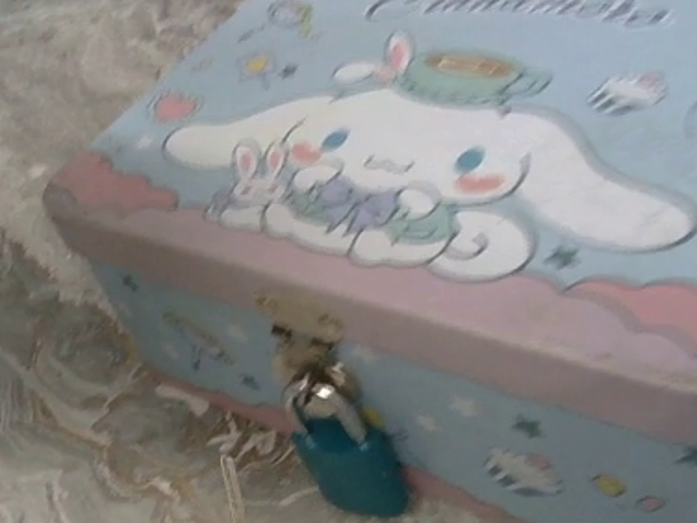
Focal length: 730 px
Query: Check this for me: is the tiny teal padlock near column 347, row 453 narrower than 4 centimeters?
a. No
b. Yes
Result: b.
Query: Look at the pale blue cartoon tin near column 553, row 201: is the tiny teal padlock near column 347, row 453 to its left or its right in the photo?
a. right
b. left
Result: b.
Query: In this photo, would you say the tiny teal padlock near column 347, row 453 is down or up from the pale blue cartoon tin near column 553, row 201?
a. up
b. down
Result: b.
